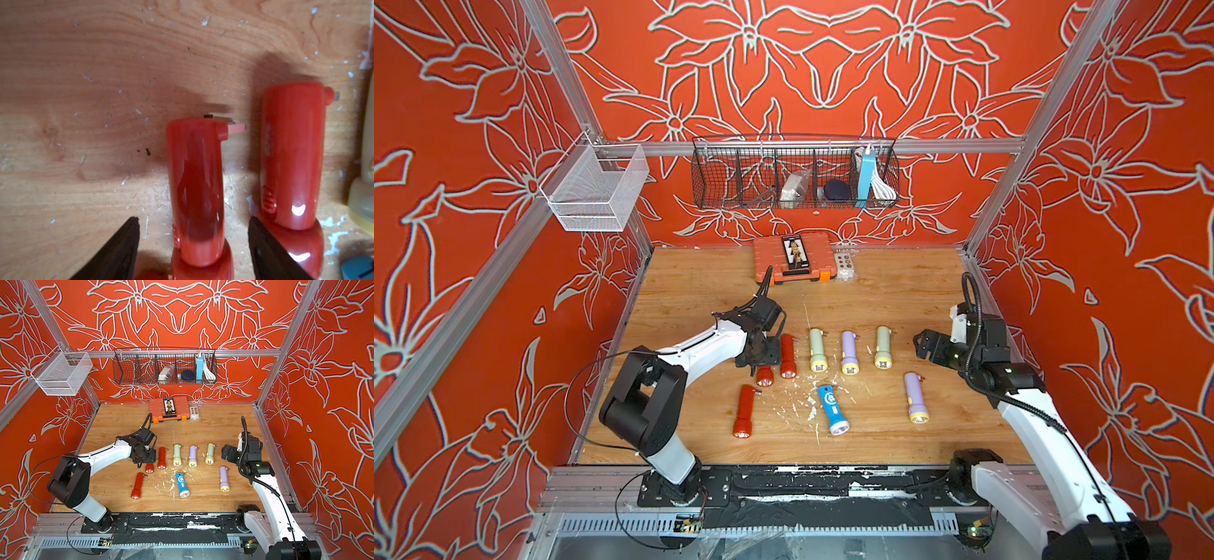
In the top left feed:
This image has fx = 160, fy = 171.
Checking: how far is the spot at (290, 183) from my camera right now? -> ~9.7 centimeters.
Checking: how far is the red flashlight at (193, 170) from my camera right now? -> ~8.9 centimeters.
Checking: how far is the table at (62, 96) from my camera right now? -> ~11.1 centimeters.
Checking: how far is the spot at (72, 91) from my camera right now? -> ~11.1 centimeters.
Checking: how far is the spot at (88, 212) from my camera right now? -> ~13.1 centimeters.
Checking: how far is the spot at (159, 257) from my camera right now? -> ~14.3 centimeters.
